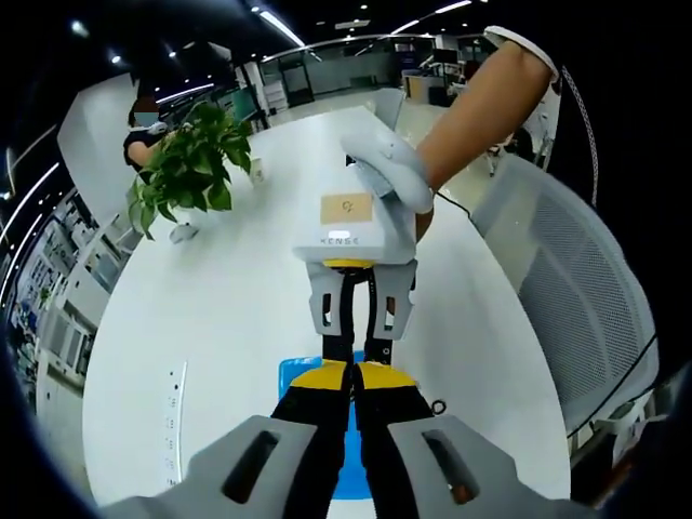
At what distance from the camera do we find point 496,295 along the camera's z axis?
0.970ft

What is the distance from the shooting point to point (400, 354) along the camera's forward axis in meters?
0.274

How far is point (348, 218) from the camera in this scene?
106 millimetres

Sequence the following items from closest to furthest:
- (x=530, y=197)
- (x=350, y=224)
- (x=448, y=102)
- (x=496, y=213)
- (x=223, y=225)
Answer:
(x=350, y=224)
(x=530, y=197)
(x=496, y=213)
(x=223, y=225)
(x=448, y=102)

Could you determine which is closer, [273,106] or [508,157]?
[508,157]

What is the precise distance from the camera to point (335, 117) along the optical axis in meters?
1.208

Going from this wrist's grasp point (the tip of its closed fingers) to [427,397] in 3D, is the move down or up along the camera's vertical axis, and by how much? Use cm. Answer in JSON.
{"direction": "down", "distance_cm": 10.7}

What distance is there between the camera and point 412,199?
0.106m

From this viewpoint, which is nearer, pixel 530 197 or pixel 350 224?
pixel 350 224

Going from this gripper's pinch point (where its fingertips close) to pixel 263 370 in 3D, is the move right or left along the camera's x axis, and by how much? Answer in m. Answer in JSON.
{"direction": "left", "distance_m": 0.130}

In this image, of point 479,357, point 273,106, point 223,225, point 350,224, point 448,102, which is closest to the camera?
point 350,224

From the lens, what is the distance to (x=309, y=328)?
0.323 m

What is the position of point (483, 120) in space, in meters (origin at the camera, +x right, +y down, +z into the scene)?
(0.129, -0.135, 0.162)

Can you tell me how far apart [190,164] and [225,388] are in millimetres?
433

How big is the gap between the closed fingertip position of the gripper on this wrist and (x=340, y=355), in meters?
0.063

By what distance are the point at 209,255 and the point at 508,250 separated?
674mm

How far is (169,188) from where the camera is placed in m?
0.371

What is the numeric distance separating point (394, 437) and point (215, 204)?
1.821 feet

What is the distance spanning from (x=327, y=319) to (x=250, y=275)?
295 millimetres

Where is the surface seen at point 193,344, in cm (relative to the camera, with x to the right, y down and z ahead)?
(-29.1, 15.5, 32.8)

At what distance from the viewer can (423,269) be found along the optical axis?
0.357 m

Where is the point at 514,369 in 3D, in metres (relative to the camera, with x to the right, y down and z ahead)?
(0.215, 0.143, 0.218)

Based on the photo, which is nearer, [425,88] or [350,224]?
[350,224]

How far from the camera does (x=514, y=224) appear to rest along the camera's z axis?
0.343 metres

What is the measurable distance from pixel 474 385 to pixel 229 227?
634 millimetres

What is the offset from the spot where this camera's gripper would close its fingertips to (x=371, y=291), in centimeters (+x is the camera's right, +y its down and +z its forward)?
(1.3, -3.5, 6.0)

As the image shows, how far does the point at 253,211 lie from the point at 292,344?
419mm
